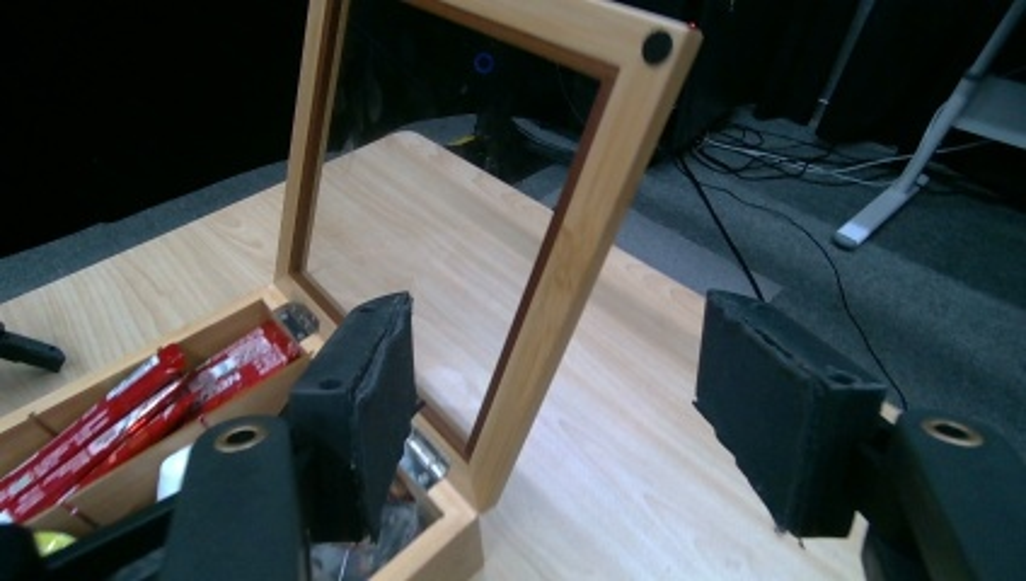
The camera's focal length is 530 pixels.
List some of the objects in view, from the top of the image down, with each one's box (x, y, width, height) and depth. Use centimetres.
- wooden box with glass lid: [0, 0, 699, 579], 24.6 cm
- white metal table leg: [832, 0, 194, 249], 155.4 cm
- red snack packet: [186, 320, 114, 94], 35.1 cm
- red snack packet: [0, 344, 186, 167], 32.0 cm
- red snack packet: [7, 380, 177, 143], 28.4 cm
- red snack packet: [75, 390, 121, 99], 30.3 cm

